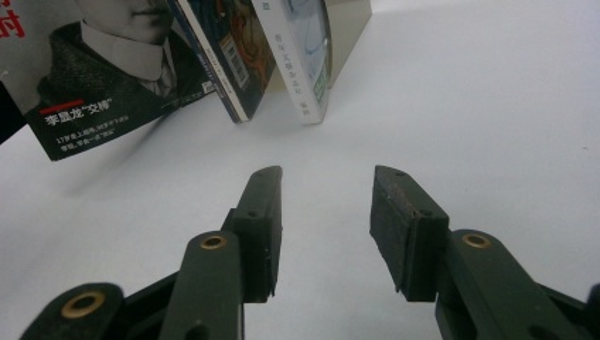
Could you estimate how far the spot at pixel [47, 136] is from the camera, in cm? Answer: 24.8 cm
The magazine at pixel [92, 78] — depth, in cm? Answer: 25.5 cm
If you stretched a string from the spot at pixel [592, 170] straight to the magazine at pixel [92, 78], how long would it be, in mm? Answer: 338 mm
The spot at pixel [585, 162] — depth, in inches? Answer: 5.8 in
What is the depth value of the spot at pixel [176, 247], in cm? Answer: 19.6 cm
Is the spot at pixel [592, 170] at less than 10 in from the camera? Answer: Yes
